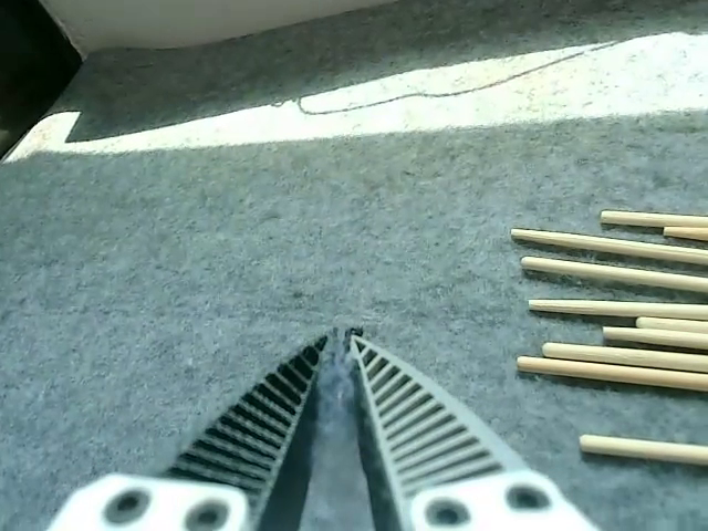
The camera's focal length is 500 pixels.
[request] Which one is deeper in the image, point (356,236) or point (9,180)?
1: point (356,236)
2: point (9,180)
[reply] 2: point (9,180)
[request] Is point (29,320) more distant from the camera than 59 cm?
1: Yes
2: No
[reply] 2: No
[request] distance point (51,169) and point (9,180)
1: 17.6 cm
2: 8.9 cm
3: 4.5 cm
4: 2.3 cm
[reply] 3: 4.5 cm
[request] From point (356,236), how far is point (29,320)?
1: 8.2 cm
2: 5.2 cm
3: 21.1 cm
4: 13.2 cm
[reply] 3: 21.1 cm
